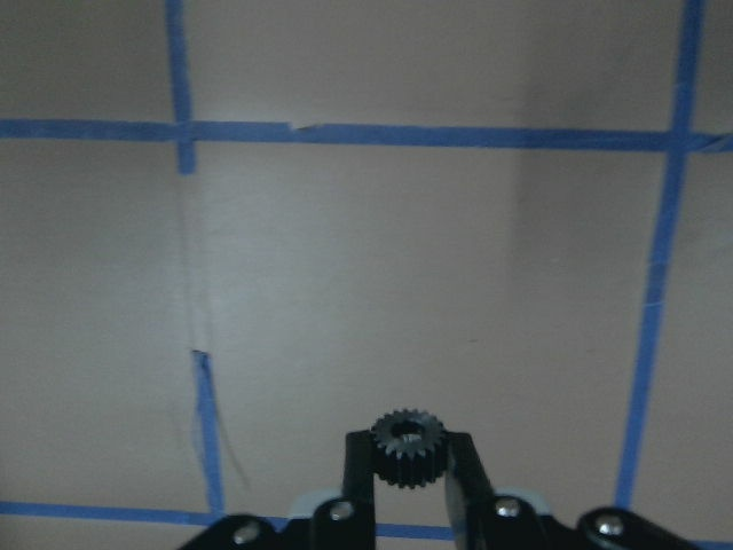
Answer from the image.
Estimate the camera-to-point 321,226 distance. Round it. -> 11 inches
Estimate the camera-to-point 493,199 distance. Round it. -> 11 inches
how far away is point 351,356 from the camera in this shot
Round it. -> 12 inches
